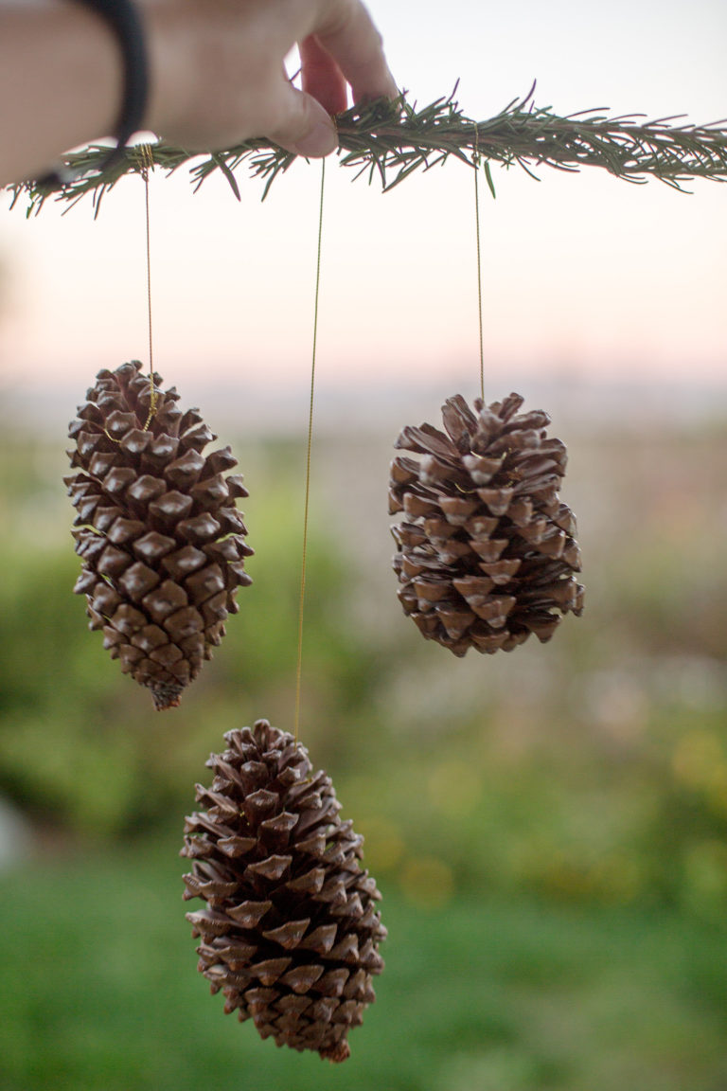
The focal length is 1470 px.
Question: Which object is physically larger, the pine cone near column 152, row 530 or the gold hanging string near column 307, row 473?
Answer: The gold hanging string

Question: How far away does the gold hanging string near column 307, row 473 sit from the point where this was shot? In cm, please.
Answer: 53.9 cm

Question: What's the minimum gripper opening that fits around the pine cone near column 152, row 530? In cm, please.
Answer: 5.4 cm

